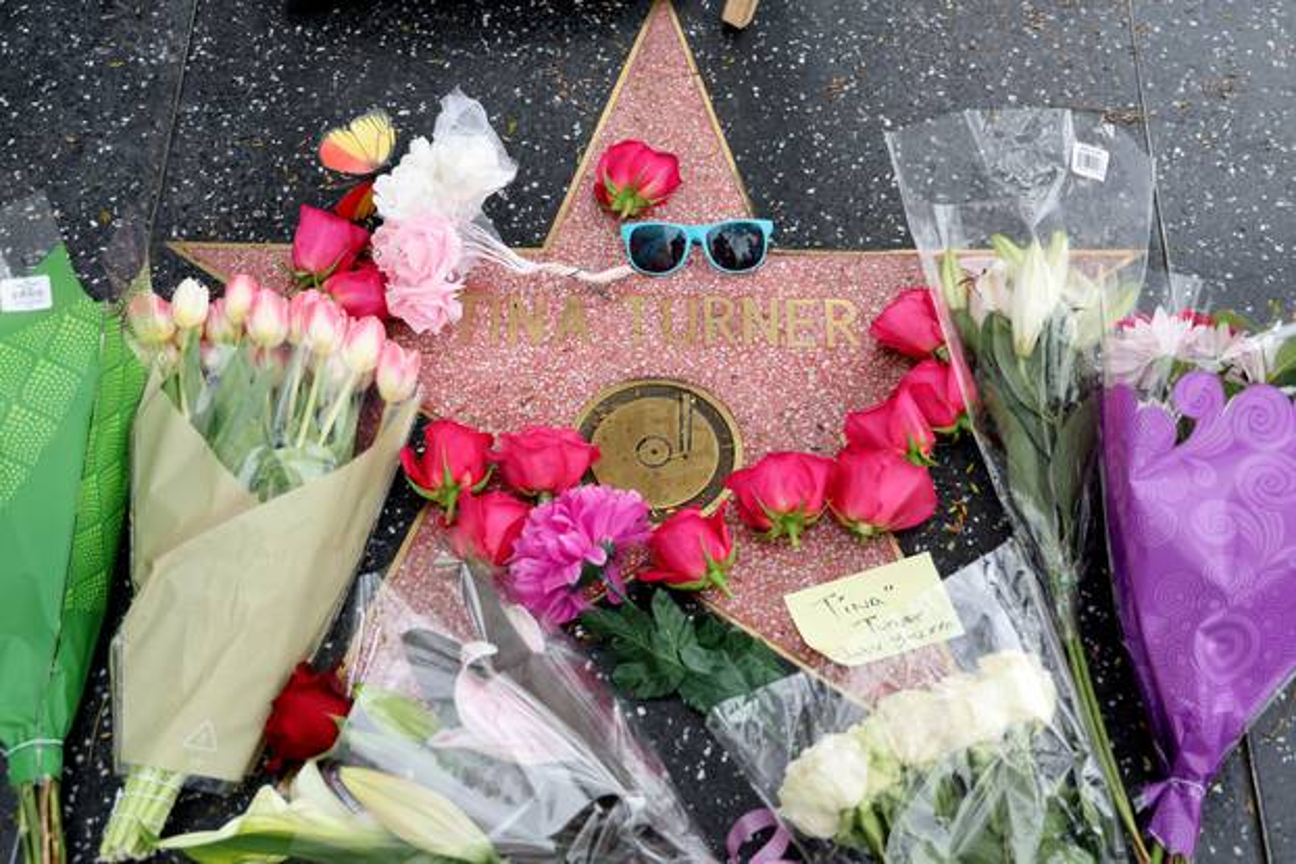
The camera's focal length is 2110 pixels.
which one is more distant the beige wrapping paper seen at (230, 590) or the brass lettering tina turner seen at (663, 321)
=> The brass lettering tina turner lies farther out.
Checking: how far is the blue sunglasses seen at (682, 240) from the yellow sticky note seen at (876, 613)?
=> I get 0.43 meters.
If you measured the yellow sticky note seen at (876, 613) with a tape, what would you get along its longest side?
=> 0.14 meters, roughly.
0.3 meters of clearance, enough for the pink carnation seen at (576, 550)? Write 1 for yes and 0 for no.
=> 1
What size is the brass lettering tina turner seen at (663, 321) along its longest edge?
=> Looks like 0.38 meters.
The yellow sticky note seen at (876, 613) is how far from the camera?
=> The yellow sticky note seen at (876, 613) sits about 1.83 meters away.
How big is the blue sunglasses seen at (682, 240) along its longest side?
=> Best guess, 0.14 meters.
